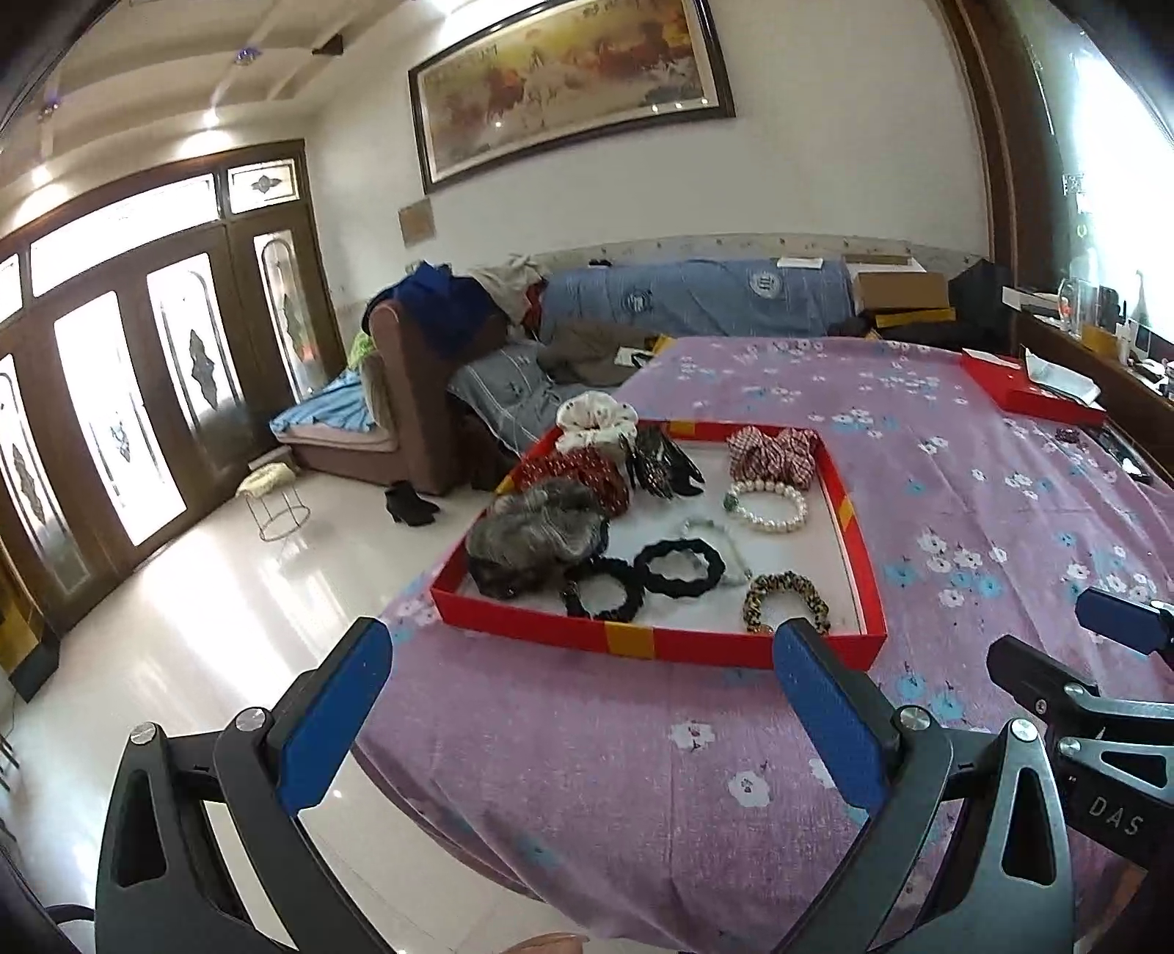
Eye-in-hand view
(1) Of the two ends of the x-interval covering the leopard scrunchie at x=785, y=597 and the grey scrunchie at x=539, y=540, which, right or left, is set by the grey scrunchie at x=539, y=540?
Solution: Left
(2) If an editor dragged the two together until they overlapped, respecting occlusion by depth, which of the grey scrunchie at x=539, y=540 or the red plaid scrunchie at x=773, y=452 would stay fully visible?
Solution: The grey scrunchie
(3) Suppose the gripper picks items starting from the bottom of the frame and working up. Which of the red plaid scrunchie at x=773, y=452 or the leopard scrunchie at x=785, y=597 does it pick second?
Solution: The red plaid scrunchie
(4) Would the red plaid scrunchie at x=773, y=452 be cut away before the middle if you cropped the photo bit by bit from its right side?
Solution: Yes
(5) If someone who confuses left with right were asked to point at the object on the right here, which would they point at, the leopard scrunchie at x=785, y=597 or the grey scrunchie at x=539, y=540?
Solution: The grey scrunchie
